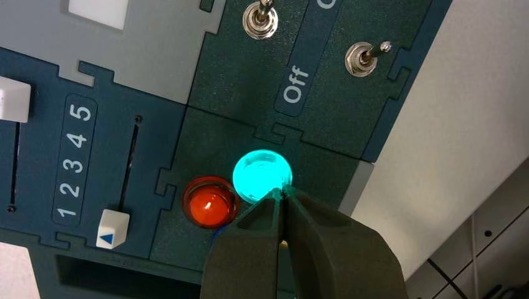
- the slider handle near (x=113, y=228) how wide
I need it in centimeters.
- approx. 1.6 centimeters
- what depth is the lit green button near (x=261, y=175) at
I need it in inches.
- approx. 5.7 inches
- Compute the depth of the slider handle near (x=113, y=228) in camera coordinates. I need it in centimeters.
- approx. 14.1 centimeters
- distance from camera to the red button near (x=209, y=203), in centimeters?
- approx. 14.6 centimeters
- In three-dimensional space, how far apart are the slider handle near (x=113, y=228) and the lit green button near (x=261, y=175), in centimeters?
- approx. 8.3 centimeters
